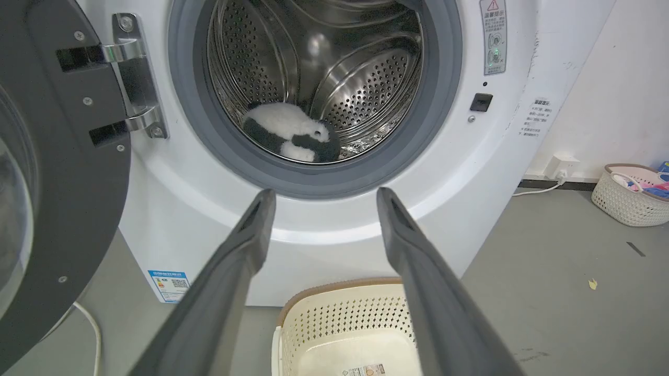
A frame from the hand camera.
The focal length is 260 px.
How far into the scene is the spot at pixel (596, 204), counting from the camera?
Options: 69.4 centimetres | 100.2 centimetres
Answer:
100.2 centimetres
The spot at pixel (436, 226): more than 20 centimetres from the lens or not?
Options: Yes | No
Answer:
Yes
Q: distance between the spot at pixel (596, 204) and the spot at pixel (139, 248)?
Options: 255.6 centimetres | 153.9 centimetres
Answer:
153.9 centimetres
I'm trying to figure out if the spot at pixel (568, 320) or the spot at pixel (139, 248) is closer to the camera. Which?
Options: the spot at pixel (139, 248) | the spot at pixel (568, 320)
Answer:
the spot at pixel (139, 248)
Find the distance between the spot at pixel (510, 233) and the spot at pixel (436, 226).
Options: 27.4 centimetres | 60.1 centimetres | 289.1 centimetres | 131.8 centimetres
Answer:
60.1 centimetres
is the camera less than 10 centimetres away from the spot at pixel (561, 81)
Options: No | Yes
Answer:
No
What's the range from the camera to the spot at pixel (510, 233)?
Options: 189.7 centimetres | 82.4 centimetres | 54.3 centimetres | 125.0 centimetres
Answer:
82.4 centimetres
